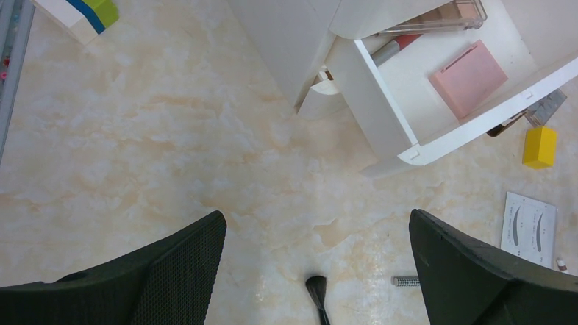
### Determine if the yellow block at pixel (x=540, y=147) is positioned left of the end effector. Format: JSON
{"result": false}

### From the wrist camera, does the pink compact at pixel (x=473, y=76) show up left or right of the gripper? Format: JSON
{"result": "right"}

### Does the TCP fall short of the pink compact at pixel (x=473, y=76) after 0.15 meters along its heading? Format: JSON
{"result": true}

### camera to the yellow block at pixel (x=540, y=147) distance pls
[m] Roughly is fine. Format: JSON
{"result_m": 0.41}

